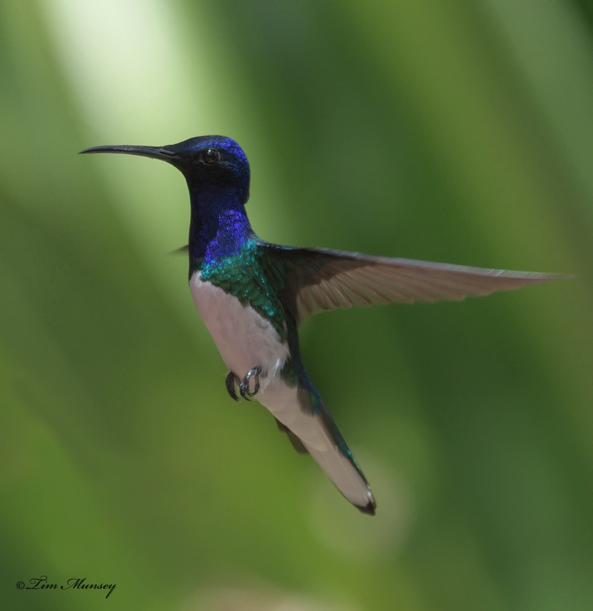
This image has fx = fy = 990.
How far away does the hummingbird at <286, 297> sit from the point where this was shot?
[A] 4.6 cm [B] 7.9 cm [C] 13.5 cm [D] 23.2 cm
[D] 23.2 cm

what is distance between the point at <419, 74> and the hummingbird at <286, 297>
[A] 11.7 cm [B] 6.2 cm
[A] 11.7 cm

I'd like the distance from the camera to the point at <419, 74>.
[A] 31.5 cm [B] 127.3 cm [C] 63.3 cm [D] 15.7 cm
[A] 31.5 cm

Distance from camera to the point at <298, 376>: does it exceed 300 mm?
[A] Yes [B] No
[B] No

